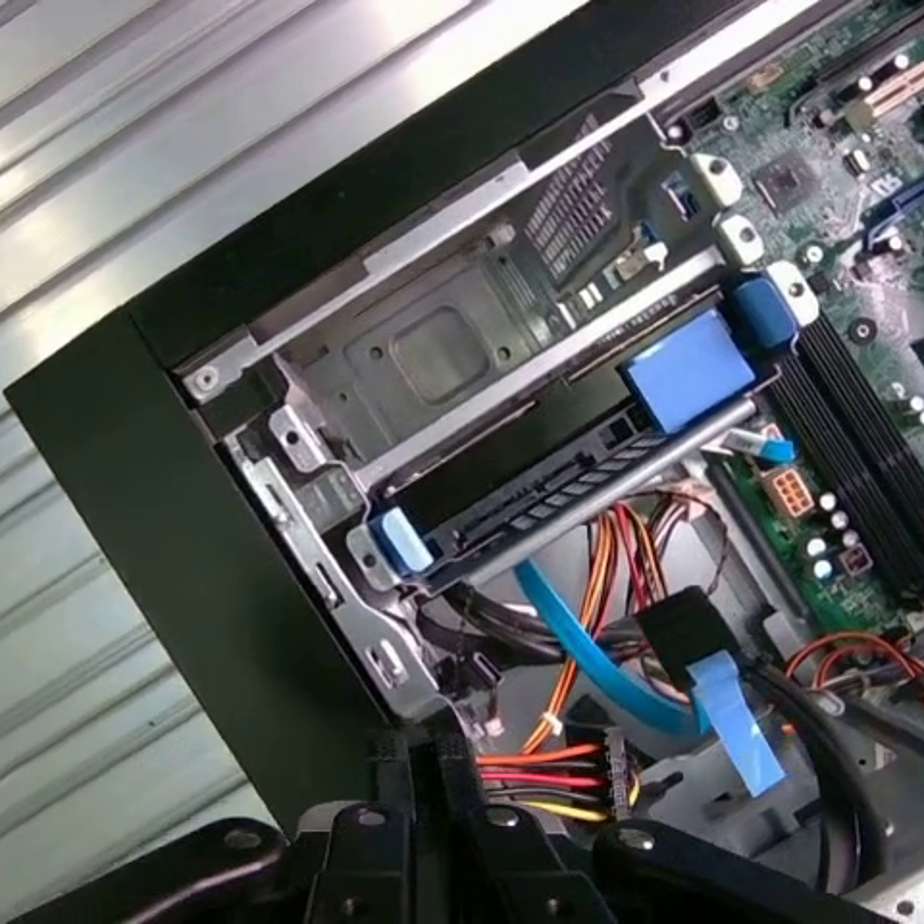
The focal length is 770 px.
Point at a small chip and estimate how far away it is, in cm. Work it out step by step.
Pixel: (784, 181)
Edge pixels: (762, 197), (810, 168)
Apparent span = √((810 − 762)² + (197 − 168)²) = 56 px
Actual span ≈ 2.4 cm
Distance from the camera = focal length × actual span ÷ apparent span = 770 × 2.4 ÷ 56 = 33.0 cm
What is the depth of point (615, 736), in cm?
17.8
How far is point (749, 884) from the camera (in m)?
0.091
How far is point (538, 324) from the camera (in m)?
0.343
